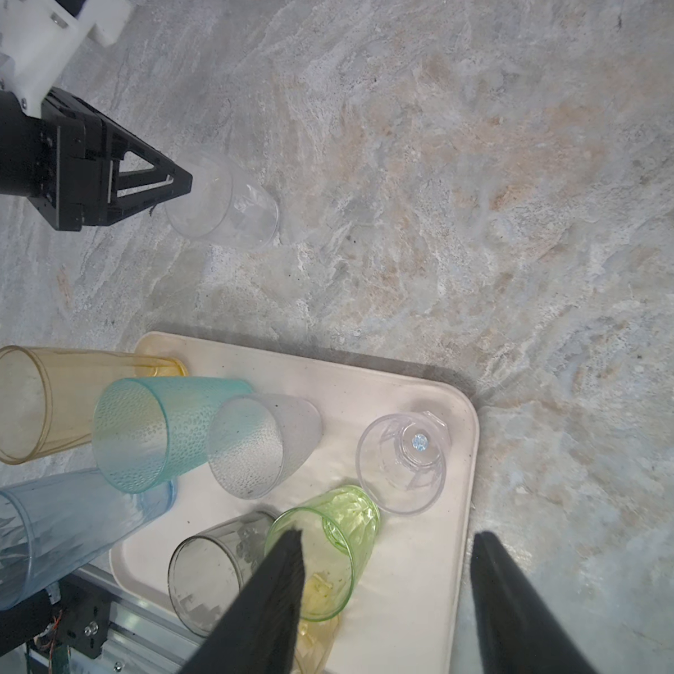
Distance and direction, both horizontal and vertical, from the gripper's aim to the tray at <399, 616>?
Correction is 0.004m right and 0.265m down.

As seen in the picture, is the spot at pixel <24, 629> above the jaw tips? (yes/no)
No.

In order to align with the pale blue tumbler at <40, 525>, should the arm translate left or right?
Left.

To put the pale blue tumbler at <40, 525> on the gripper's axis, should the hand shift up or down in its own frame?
It's down.

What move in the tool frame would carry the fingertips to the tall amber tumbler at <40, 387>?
It's 0.266m left, 0.070m down and 0.173m forward.

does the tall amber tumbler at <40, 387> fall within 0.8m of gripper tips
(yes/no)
Yes.

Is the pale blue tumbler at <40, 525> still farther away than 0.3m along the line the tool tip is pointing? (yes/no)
No.

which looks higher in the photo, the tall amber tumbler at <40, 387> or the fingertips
In the photo, the tall amber tumbler at <40, 387> appears higher than the fingertips.

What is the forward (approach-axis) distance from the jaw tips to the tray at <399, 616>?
Approx. 0.132m.

